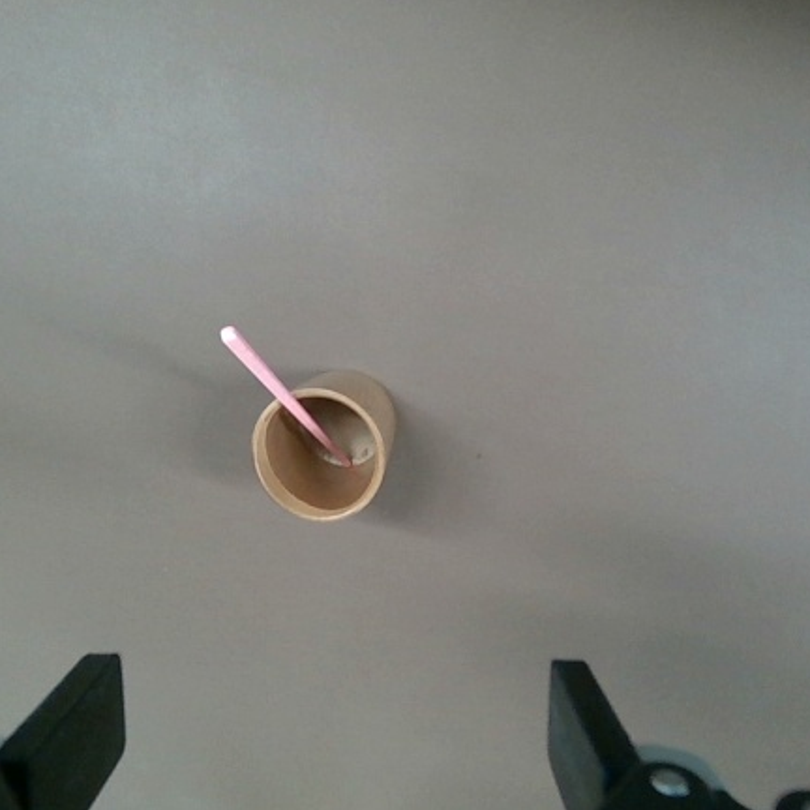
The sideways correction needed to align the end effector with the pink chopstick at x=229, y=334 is 66mm left.
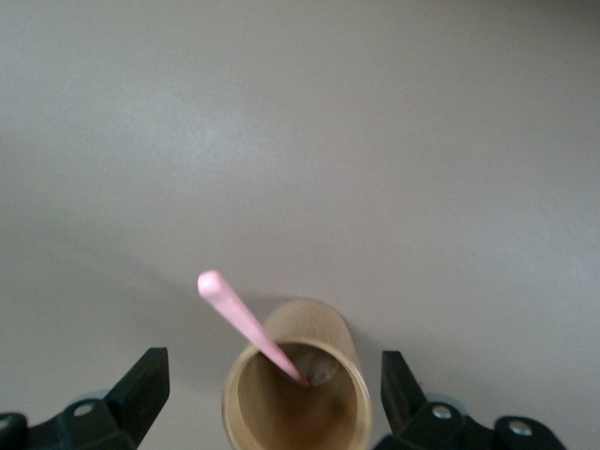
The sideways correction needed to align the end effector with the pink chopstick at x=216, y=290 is 18mm left.
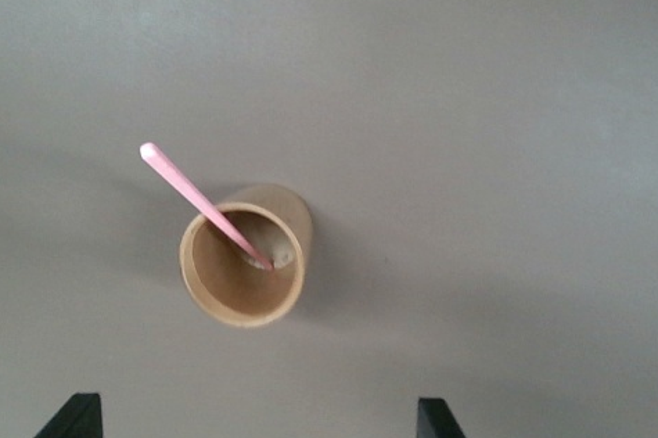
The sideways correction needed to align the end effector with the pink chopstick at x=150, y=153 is 59mm left.
